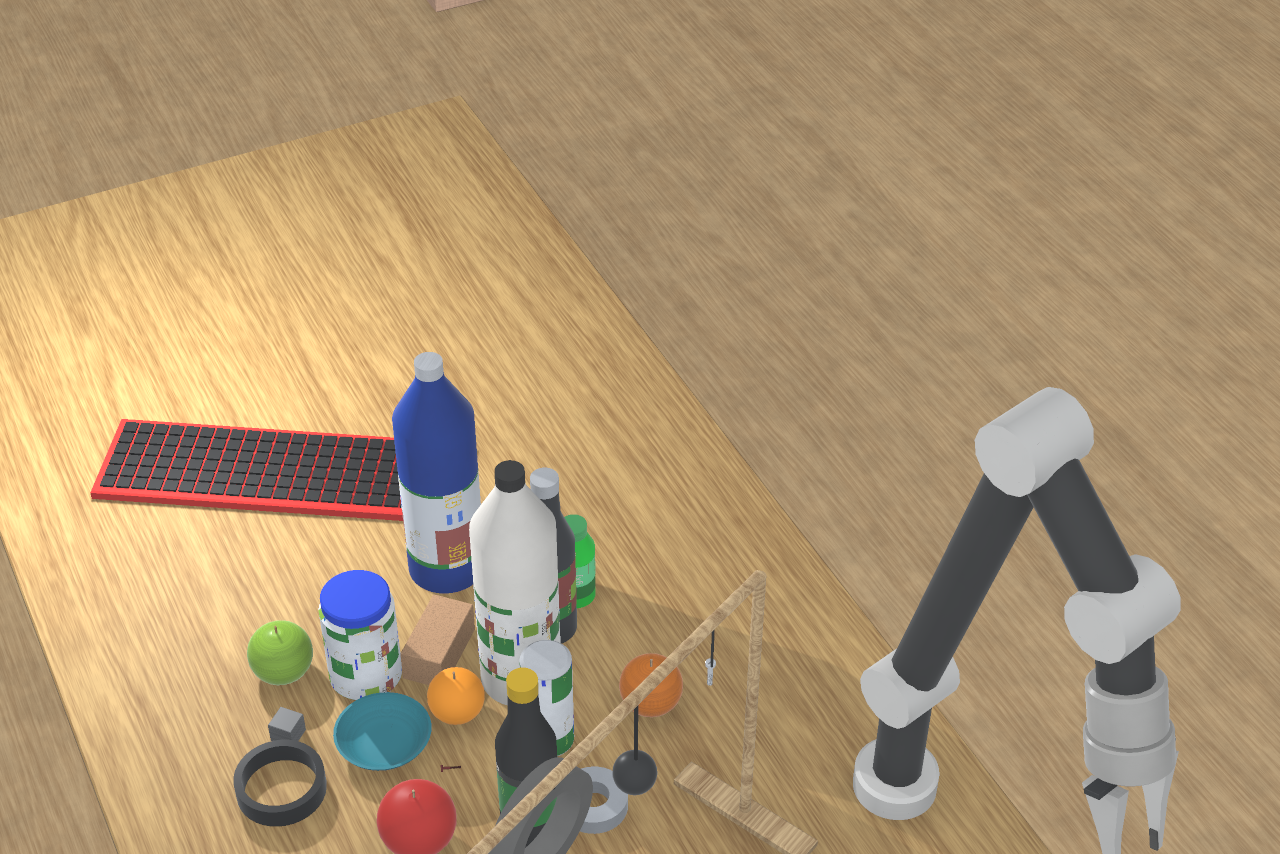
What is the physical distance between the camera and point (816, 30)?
15.067 feet

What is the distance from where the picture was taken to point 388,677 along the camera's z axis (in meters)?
2.143

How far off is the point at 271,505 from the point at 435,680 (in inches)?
14.59

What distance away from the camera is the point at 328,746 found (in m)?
2.111

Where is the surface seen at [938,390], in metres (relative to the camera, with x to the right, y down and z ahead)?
(0.550, -0.067, 3.685)

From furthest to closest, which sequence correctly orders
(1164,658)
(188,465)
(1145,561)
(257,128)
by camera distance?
(257,128)
(1164,658)
(188,465)
(1145,561)

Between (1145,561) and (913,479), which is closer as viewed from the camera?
(1145,561)

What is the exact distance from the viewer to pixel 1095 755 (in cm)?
172.4

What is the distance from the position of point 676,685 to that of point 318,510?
512 millimetres

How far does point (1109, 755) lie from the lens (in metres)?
1.711

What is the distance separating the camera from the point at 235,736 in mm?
2121

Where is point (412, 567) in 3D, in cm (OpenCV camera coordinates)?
(-25.8, 15.9, 226.9)

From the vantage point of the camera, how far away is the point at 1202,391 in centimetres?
368.6

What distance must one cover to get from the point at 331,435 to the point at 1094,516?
3.607ft

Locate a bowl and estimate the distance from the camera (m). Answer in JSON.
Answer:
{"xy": [382, 731], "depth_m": 2.121}

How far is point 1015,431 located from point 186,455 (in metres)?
1.171

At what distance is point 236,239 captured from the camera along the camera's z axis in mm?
2751

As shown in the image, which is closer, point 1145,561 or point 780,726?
point 1145,561
